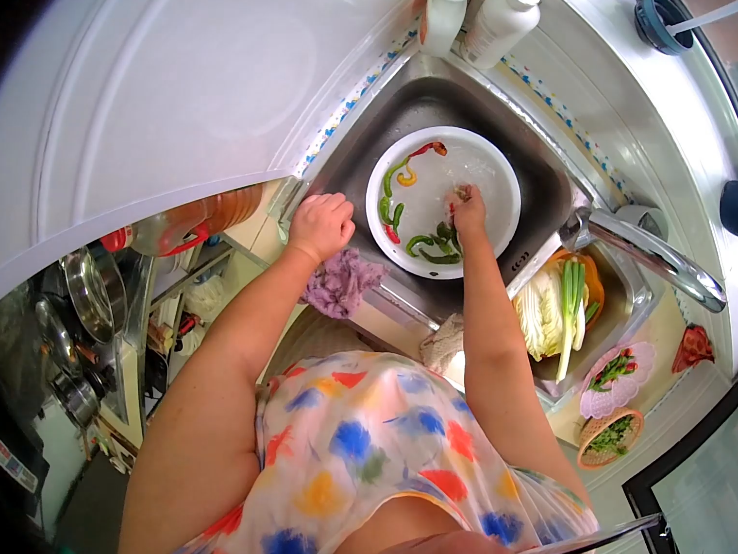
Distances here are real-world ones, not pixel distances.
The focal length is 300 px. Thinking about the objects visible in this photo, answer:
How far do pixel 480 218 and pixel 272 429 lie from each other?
18.77 inches

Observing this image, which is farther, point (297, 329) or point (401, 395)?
point (297, 329)

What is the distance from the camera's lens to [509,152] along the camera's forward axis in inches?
20.87

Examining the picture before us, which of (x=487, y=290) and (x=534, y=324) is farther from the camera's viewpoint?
(x=534, y=324)

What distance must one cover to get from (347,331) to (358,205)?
290mm

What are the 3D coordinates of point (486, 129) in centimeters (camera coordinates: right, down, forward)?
(21.9, -29.0, 49.5)

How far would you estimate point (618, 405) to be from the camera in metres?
0.533

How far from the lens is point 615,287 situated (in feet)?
1.985

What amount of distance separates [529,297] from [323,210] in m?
0.459

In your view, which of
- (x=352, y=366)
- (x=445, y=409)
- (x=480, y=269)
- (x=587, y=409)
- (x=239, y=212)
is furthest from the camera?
(x=587, y=409)

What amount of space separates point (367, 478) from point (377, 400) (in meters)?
0.081

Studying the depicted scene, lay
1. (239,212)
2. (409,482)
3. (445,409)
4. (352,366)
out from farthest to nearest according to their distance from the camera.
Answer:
(239,212) > (352,366) > (445,409) > (409,482)

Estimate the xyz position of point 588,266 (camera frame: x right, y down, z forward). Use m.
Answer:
(0.501, -0.030, 0.549)

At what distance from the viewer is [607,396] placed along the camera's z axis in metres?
0.556

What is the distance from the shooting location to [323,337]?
65.7cm

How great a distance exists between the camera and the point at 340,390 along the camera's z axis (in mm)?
299

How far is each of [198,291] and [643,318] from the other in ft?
5.451

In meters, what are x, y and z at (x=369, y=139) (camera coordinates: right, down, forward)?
(-0.005, -0.266, 0.536)

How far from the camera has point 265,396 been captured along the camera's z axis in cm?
30.9

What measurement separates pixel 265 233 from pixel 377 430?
385 millimetres

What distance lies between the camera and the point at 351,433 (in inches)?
8.80

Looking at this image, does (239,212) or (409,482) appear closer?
(409,482)

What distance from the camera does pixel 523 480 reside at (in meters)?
0.195
